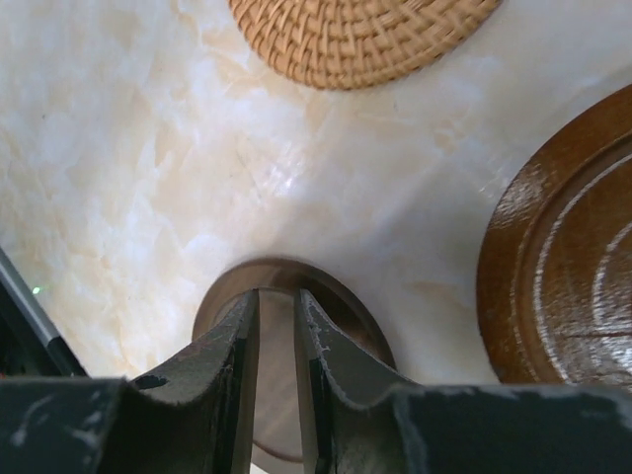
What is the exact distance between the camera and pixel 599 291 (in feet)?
0.36

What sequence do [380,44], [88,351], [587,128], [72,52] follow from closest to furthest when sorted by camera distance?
[587,128]
[380,44]
[72,52]
[88,351]

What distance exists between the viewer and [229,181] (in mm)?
167

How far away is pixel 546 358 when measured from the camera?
0.383ft

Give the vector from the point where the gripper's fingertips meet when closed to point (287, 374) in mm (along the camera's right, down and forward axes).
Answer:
(3, 31, 15)

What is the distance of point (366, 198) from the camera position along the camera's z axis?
14.2 centimetres

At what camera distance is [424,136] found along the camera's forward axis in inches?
5.15

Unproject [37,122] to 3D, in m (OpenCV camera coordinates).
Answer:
(-0.152, -0.062, 0.221)

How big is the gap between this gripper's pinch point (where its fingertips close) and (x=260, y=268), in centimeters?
1.9

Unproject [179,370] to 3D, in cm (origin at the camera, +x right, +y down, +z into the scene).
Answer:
(-2.6, 2.5, 7.8)

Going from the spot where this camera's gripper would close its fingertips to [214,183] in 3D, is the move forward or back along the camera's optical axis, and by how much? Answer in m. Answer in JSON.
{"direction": "forward", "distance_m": 0.022}

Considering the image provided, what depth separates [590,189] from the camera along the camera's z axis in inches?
4.21

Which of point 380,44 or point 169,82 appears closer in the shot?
point 380,44

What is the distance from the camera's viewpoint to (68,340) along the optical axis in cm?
23.9

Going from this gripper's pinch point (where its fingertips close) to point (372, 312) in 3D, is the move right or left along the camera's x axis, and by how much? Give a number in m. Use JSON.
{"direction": "right", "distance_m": 0.033}

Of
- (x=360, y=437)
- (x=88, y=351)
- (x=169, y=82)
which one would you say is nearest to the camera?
(x=360, y=437)

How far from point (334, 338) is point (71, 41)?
19.6 cm

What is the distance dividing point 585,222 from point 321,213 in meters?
0.08

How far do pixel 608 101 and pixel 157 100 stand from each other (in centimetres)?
15.8

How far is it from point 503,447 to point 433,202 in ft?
0.35

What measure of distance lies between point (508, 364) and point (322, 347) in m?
0.06

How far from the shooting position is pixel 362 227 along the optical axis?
14.4 centimetres

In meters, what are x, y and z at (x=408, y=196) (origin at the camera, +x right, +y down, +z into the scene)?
(0.029, -0.013, 0.136)

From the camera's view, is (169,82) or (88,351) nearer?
(169,82)

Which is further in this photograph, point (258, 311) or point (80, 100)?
point (80, 100)

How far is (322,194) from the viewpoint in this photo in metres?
0.15
